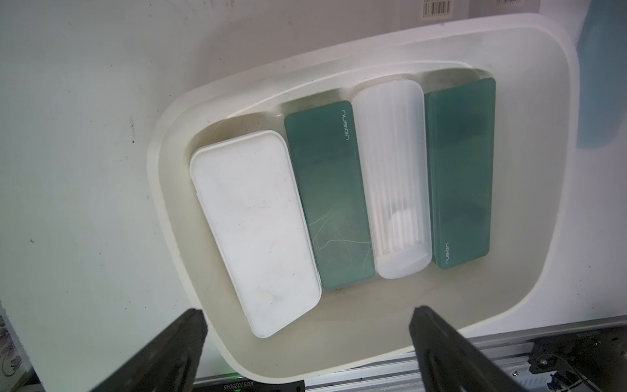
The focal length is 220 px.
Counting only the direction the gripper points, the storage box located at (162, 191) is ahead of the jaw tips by 9 centimeters.
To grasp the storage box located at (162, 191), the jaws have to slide left.
